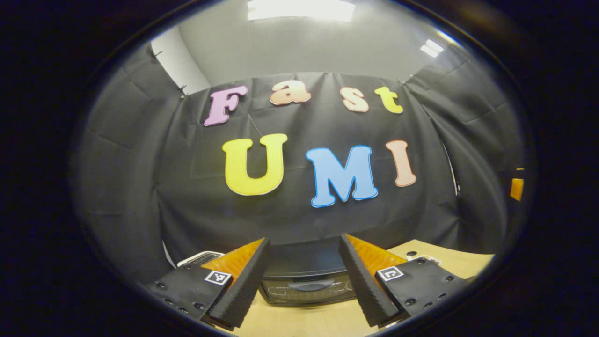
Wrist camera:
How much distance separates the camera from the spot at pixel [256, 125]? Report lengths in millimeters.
794 millimeters from the camera.
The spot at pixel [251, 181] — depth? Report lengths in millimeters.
It's about 696 millimeters away.
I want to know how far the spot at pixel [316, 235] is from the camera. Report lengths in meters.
It's roughly 0.661 meters from the lens.
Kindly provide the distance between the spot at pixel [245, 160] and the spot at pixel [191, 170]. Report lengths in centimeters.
Best guess: 34.4 centimeters.
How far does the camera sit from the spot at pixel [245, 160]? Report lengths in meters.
Maybe 0.730 meters.
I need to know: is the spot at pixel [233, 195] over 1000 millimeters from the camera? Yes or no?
No
